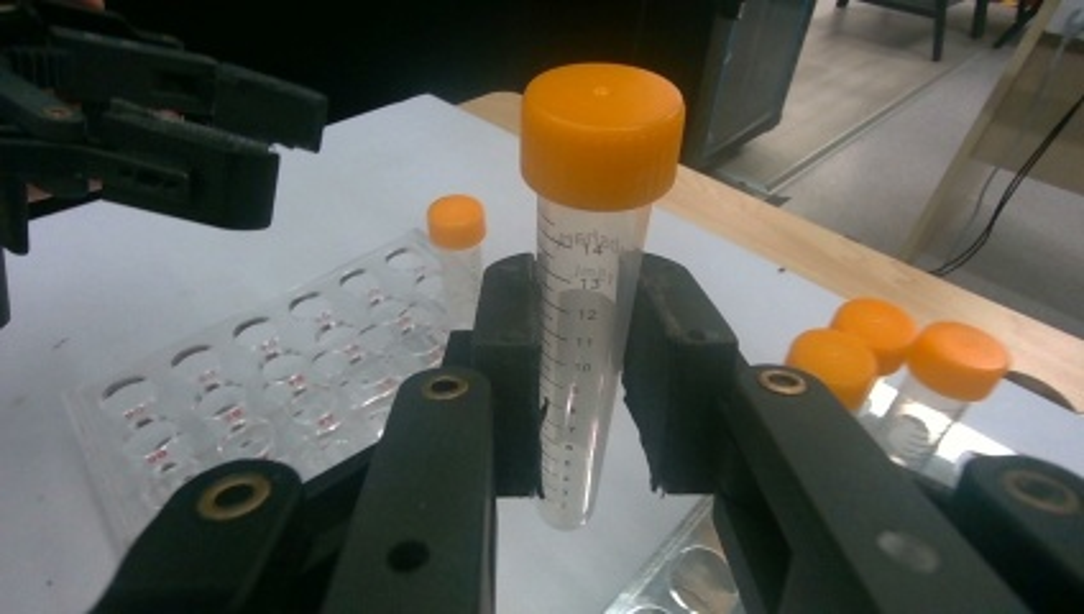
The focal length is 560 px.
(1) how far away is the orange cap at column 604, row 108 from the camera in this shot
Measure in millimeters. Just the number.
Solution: 59
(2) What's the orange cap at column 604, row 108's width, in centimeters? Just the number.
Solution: 1.8
